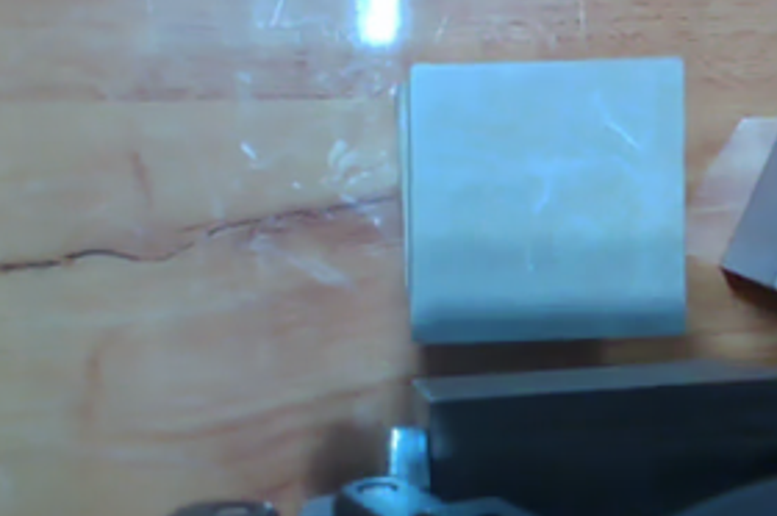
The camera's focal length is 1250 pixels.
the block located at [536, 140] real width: 2 inches.
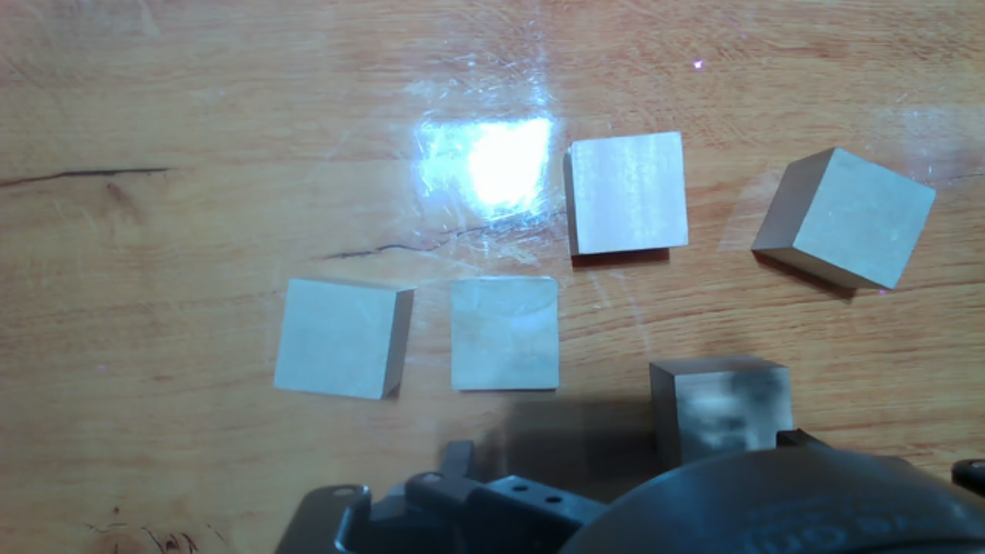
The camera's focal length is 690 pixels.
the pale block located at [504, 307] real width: 2 inches.
